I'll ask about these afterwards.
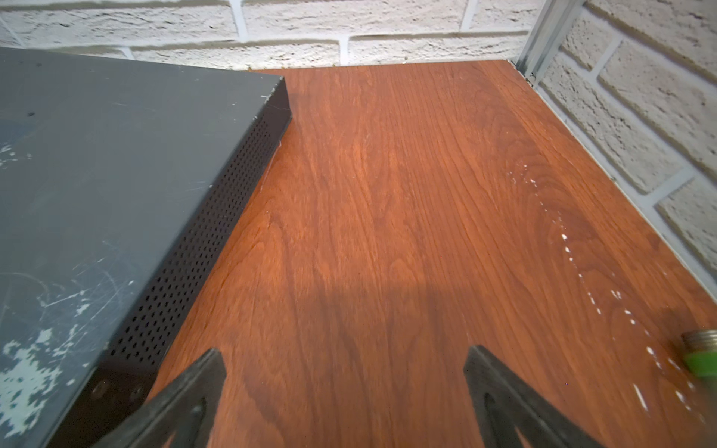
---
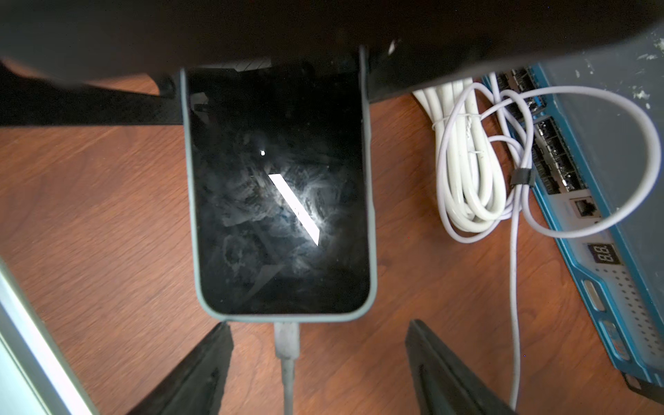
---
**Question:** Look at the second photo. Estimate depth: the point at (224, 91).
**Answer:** about 3.7 inches

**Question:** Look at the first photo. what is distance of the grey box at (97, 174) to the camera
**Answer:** about 6.8 inches

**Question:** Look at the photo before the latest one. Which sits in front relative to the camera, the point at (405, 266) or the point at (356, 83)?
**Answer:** the point at (405, 266)

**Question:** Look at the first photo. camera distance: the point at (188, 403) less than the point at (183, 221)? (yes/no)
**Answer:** yes

